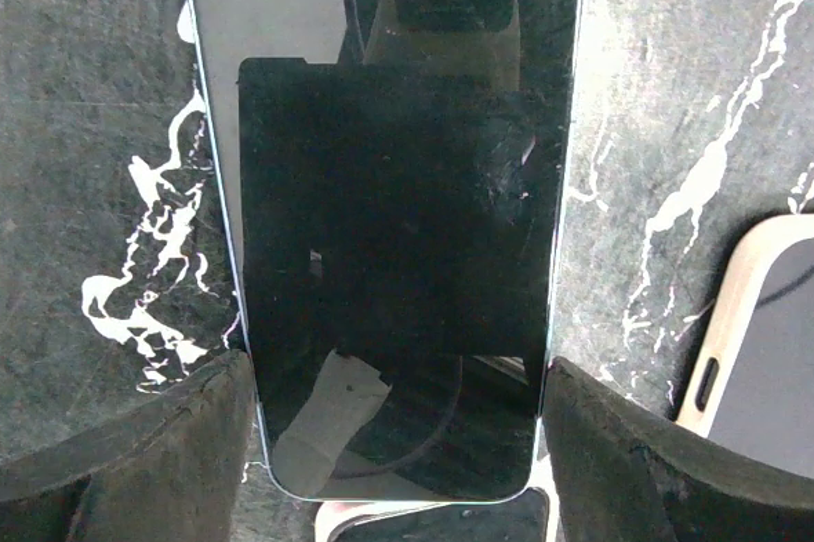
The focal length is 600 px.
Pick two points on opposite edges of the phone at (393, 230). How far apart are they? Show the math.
Actual size ~ 7.1 cm
Edges: (228, 230), (555, 230)
Size in pixels = 555 - 228 = 327 px
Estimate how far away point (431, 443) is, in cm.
15.5
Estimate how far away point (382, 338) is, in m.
0.141
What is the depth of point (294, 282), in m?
0.135
